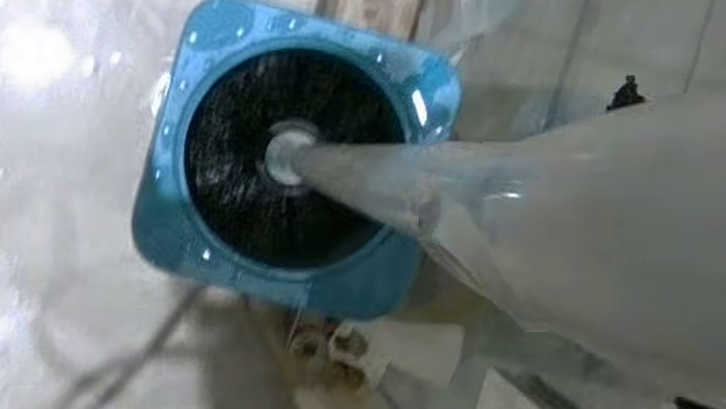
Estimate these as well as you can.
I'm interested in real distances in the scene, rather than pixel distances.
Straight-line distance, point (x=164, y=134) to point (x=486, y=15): 130 millimeters.
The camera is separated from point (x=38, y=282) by 458 millimeters.
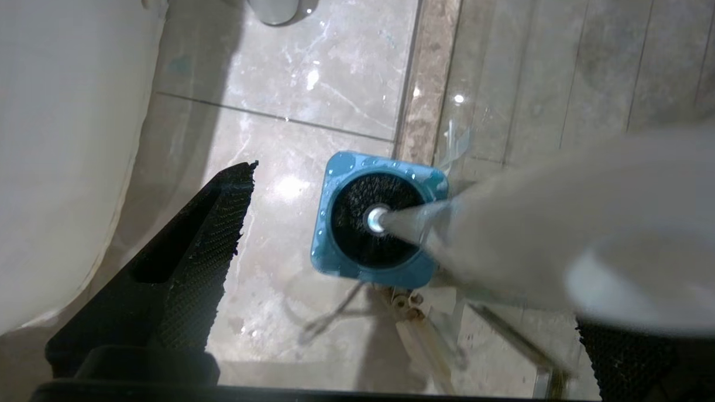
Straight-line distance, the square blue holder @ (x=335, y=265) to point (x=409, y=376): 263 millimeters.
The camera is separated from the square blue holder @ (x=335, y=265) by 304 millimeters.
